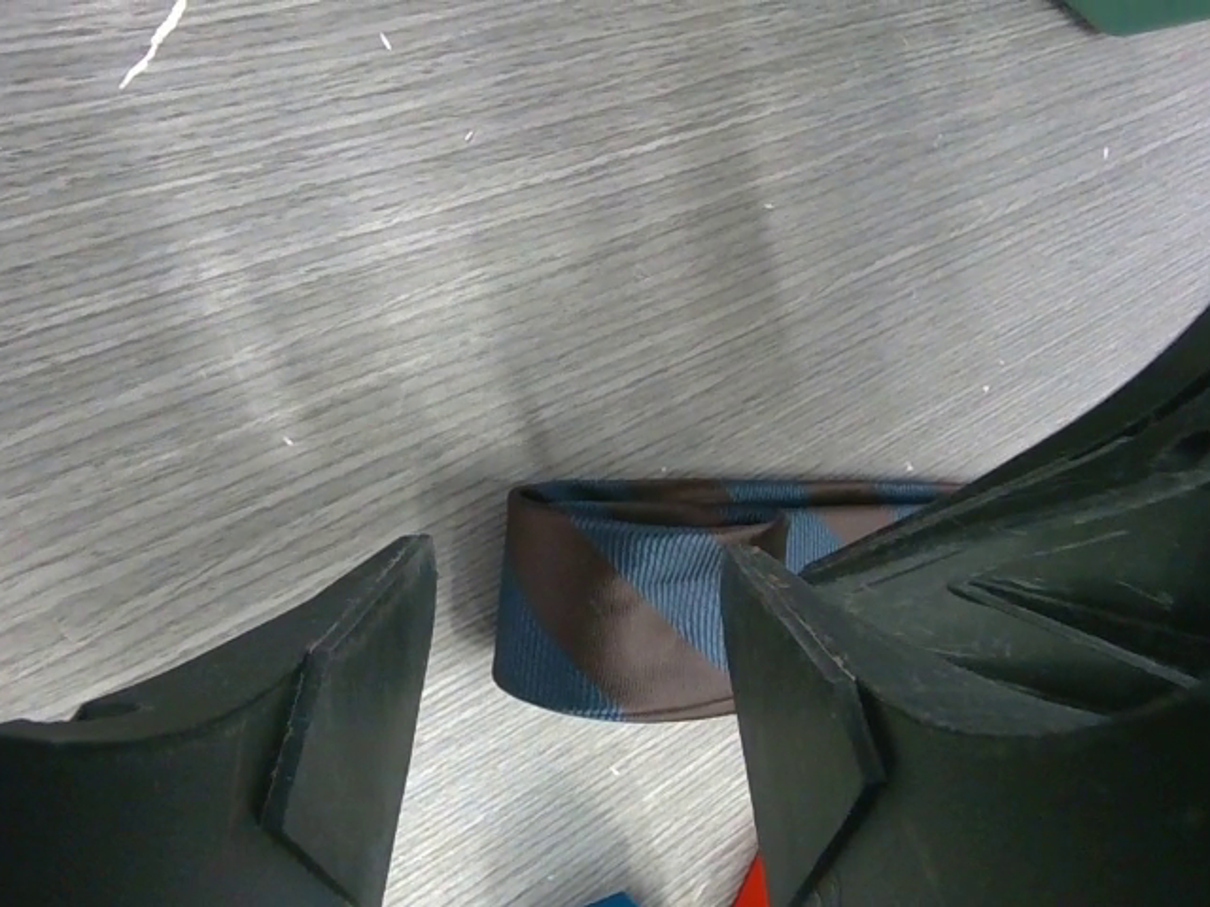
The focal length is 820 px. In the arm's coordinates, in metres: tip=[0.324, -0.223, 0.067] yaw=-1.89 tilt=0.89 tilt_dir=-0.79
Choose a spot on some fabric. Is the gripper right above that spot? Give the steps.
Fabric: at (607, 650)
Where the gripper would land: (497, 524)
Offset right in the picture ≈ 0.015 m
Offset up in the picture ≈ -0.024 m
Picture right, in the arm's axes = (cos(yaw), sin(yaw)) = (cos(-1.89), sin(-1.89)) = (-0.314, -0.949)
Picture up, in the arm's axes = (-sin(yaw), cos(yaw)) = (0.949, -0.314)
Move = offset right * picture right + offset up * picture up = 0.015 * (-0.314, -0.949) + (-0.024) * (0.949, -0.314) = (-0.027, -0.007) m
Goal = tip + move = (0.324, -0.223) + (-0.027, -0.007) = (0.297, -0.230) m
Length of the move = sqrt((-0.027)^2 + (-0.007)^2) = 0.028 m
Lined up (within 0.02 m)? 0.028 >= 0.02, so no
